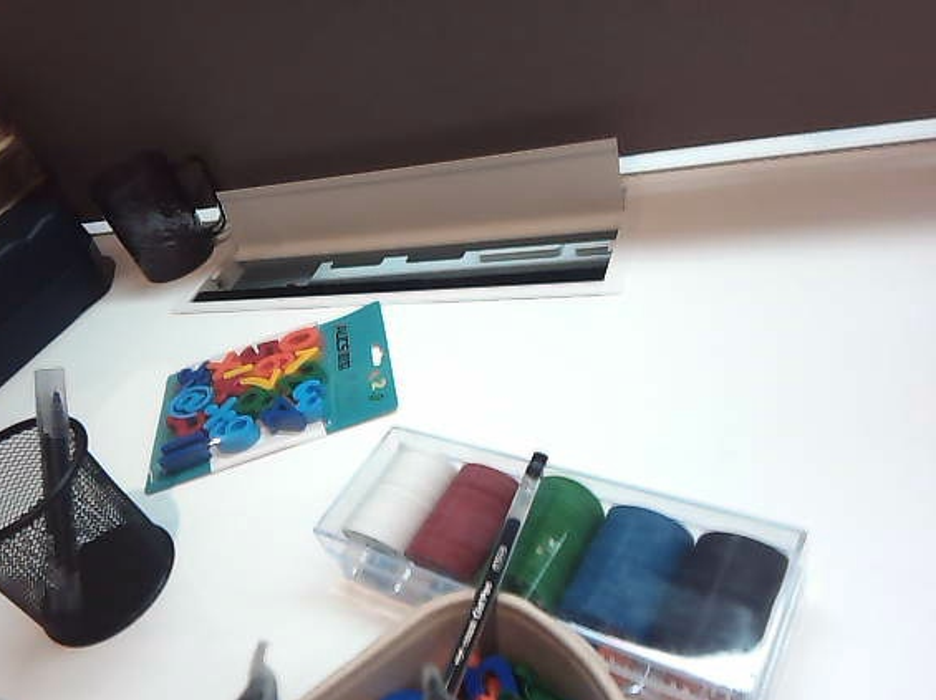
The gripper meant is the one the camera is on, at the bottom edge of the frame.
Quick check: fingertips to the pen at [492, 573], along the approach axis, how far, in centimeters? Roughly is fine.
16 centimeters

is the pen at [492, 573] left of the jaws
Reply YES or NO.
NO

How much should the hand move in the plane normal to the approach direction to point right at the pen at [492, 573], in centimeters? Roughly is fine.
right by 4 centimeters, down by 14 centimeters

